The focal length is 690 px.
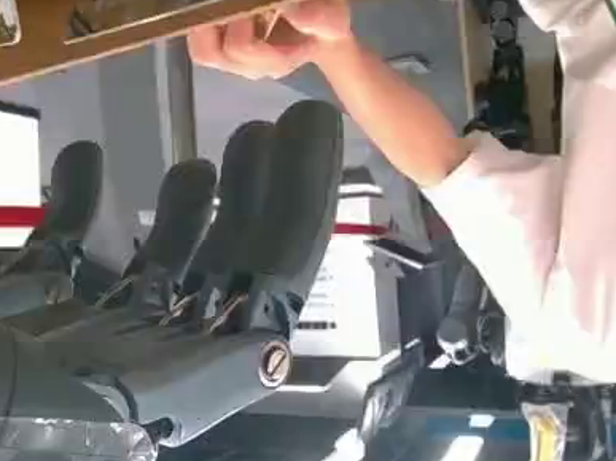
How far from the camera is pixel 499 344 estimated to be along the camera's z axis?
199.7cm

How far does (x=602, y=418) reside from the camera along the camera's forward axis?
2029 millimetres

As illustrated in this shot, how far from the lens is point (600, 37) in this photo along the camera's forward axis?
2.498 feet

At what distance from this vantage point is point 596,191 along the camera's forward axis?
28.90 inches
